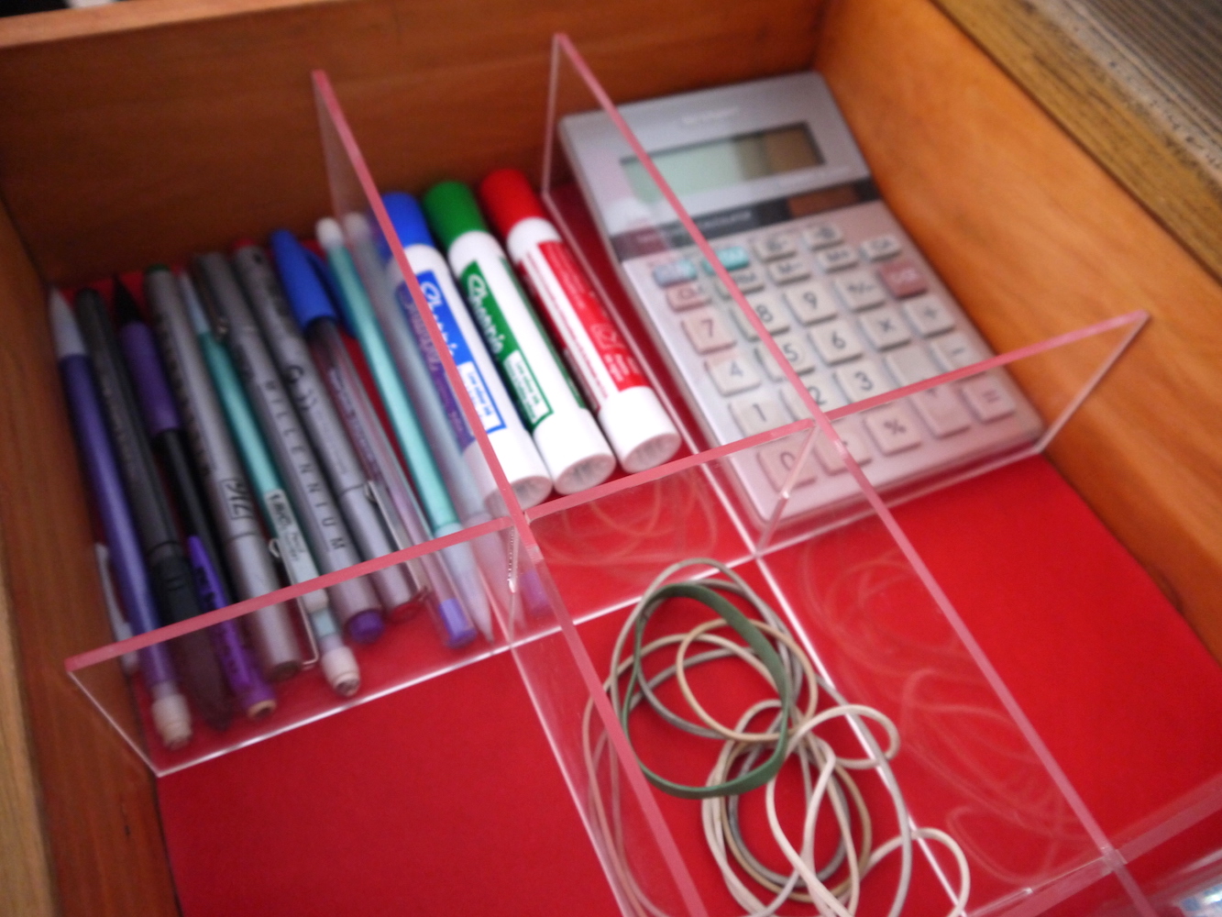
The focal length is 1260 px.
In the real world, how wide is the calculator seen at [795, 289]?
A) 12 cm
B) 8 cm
B) 8 cm
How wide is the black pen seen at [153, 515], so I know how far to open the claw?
1 cm.
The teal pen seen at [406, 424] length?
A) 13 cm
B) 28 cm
A) 13 cm
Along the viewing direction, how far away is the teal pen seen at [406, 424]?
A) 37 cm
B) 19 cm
A) 37 cm
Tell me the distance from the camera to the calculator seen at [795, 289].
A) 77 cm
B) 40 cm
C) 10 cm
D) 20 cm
B) 40 cm
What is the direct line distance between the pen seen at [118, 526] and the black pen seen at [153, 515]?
1 cm.
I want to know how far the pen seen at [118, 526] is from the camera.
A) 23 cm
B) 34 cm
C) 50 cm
B) 34 cm
